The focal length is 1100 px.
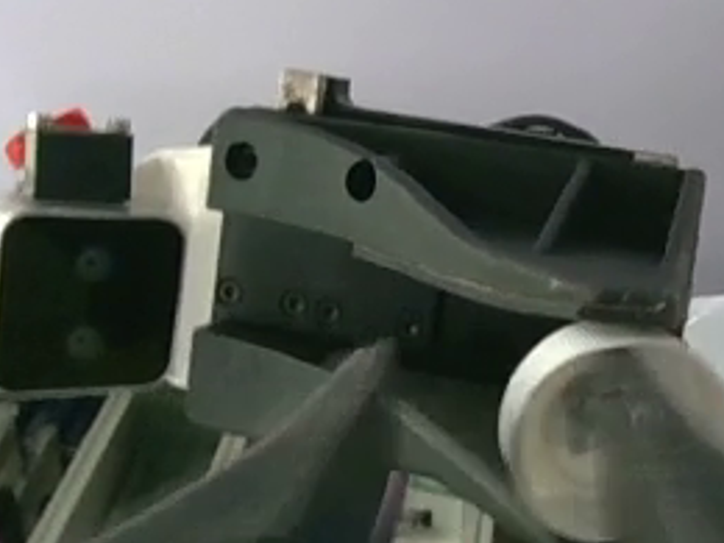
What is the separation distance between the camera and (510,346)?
8.90 inches

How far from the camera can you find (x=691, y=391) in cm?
13.3

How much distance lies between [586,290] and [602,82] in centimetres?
65.1

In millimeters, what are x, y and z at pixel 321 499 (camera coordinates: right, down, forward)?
(-4, 22, 108)

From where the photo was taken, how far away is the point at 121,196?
26.2 cm

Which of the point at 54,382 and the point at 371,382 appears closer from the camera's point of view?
the point at 371,382

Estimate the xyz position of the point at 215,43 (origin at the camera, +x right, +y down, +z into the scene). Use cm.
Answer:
(-10.2, -16.4, 80.2)

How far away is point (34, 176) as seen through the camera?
251 millimetres

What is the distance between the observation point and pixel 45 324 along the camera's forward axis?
0.254 metres

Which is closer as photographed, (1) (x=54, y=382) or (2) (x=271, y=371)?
(2) (x=271, y=371)

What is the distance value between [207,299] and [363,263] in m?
0.047

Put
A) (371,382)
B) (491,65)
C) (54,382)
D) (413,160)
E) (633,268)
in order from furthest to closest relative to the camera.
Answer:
(491,65) → (54,382) → (413,160) → (633,268) → (371,382)

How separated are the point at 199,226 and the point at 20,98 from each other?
0.636m

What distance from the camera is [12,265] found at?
248mm

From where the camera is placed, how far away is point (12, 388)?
25.2 cm

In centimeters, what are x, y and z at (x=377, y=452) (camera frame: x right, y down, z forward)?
(0.2, 2.3, 14.3)

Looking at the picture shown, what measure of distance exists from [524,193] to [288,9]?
1.949 feet

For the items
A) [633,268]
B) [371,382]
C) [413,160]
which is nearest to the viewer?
[371,382]

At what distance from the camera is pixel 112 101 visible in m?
0.842

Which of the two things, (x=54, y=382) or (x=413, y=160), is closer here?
(x=413, y=160)

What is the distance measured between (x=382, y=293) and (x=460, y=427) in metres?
0.055

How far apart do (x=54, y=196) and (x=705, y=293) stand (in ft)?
2.273

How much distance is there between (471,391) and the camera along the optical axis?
0.204 m
